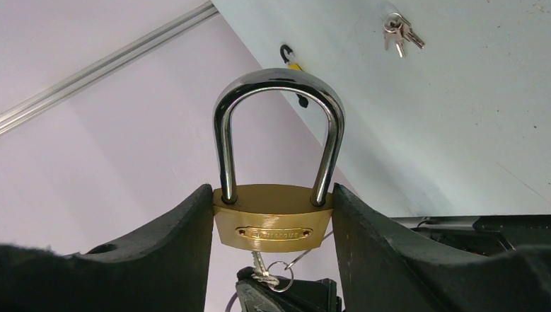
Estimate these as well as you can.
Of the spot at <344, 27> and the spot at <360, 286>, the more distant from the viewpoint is the spot at <344, 27>.
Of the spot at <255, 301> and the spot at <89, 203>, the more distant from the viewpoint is the spot at <89, 203>.
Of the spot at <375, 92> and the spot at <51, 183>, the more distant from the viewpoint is the spot at <51, 183>.
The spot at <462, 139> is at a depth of 36.5 cm.
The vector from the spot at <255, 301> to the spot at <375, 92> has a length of 35.2 cm.
